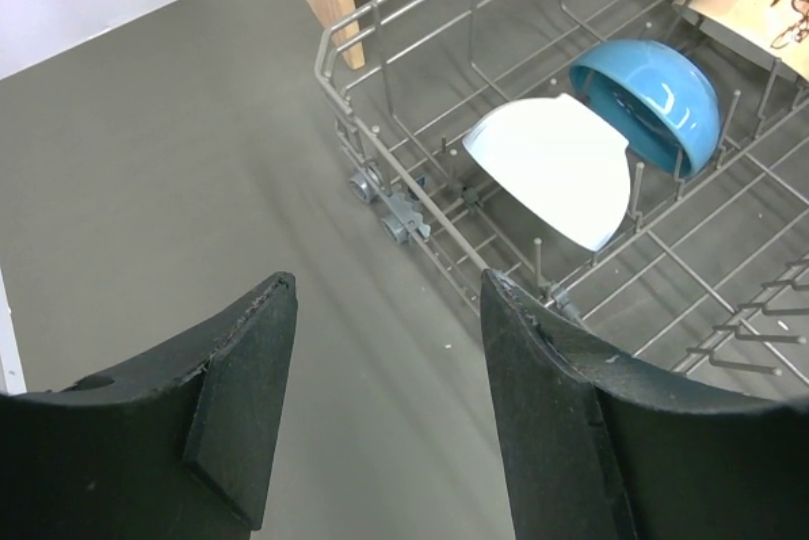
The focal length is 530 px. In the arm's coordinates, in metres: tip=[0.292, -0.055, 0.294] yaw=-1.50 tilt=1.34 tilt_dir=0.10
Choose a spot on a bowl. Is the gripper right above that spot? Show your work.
Bowl: at (641, 86)
Spot straight below the gripper: (430, 408)
Error right in the picture ≈ 0.145 m
Error up in the picture ≈ 0.174 m
Picture right, in the arm's axes = (cos(yaw), sin(yaw)) = (cos(-1.50), sin(-1.50)) = (0.071, -0.997)
Picture up, in the arm's axes = (-sin(yaw), cos(yaw)) = (0.997, 0.071)
Move = error right * picture right + error up * picture up = 0.145 * (0.071, -0.997) + 0.174 * (0.997, 0.071) = (0.184, -0.132) m
Target = tip + move = (0.292, -0.055) + (0.184, -0.132) = (0.476, -0.187) m
Length of the move = sqrt(0.184^2 + (-0.132)^2) = 0.226 m
Lined up (within 0.02 m)? 0.226 >= 0.02, so no
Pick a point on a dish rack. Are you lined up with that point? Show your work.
Dish rack: at (695, 288)
Spot straight below the gripper: (430, 408)
Error right in the picture ≈ 0.209 m
Error up in the picture ≈ 0.086 m
Picture right, in the arm's axes = (cos(yaw), sin(yaw)) = (cos(-1.50), sin(-1.50)) = (0.071, -0.997)
Picture up, in the arm's axes = (-sin(yaw), cos(yaw)) = (0.997, 0.071)
Move = error right * picture right + error up * picture up = 0.209 * (0.071, -0.997) + 0.086 * (0.997, 0.071) = (0.101, -0.202) m
Target = tip + move = (0.292, -0.055) + (0.101, -0.202) = (0.393, -0.257) m
Length of the move = sqrt(0.101^2 + (-0.202)^2) = 0.226 m
Lined up (within 0.02 m)? 0.226 >= 0.02, so no
